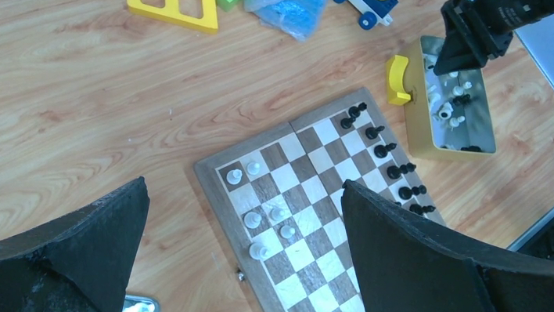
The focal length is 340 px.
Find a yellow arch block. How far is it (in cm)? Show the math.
Location: (399, 96)
Edge pixels: (396, 55), (399, 105)
Size in the image = sqrt((399 - 396)^2 + (105 - 55)^2) = 50 px
Physical size: about 8.2 cm
Distance = focal length * physical size / size in the image = 340 * 8.2 / 50 = 55.8 cm
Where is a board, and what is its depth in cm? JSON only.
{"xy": [309, 153], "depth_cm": 45.6}
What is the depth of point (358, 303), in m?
0.416
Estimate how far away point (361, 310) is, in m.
0.415
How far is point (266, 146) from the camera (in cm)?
44.4
